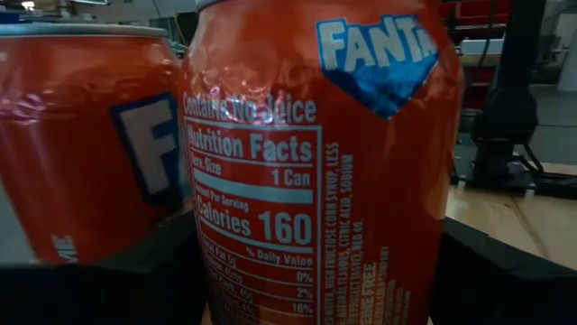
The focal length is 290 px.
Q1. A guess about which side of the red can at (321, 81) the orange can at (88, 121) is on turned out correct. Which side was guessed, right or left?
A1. left

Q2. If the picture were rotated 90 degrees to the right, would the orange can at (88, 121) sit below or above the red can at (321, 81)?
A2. above

